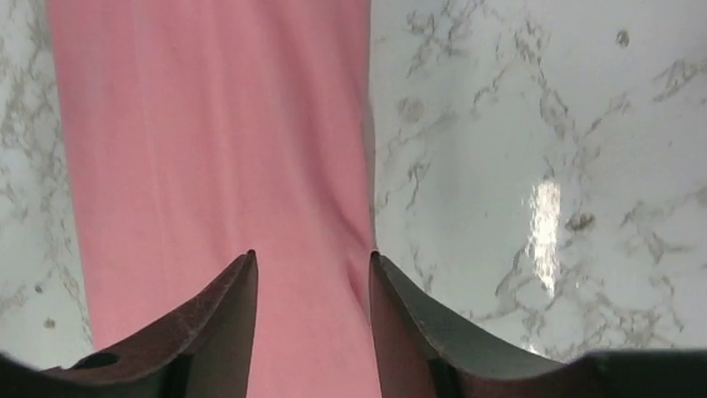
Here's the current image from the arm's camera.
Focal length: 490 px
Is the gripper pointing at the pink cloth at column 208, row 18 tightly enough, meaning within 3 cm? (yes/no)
No
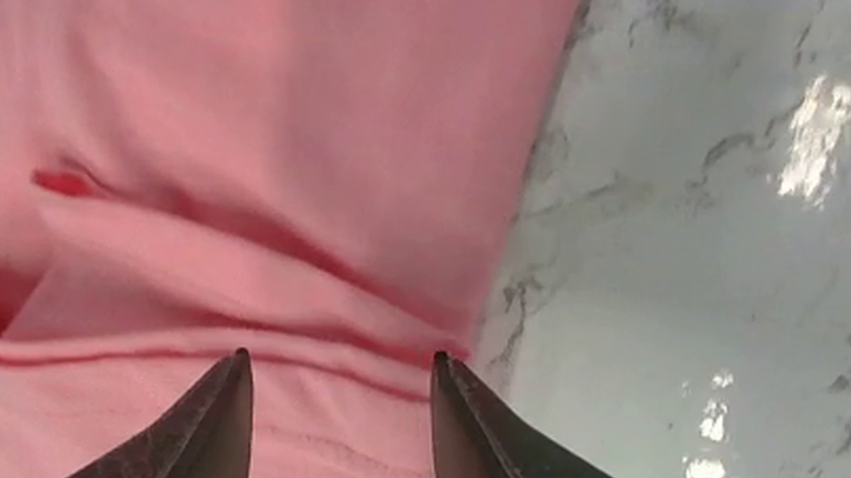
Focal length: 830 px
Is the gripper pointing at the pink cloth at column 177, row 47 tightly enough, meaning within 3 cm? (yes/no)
No
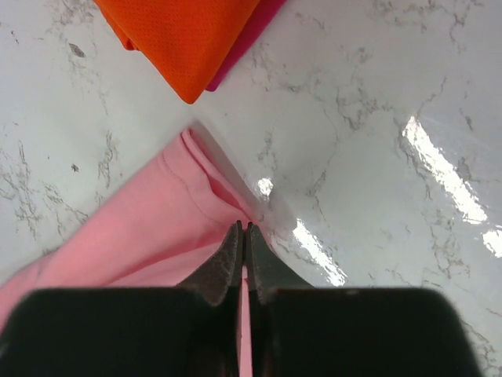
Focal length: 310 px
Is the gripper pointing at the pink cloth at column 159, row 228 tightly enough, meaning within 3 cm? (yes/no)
No
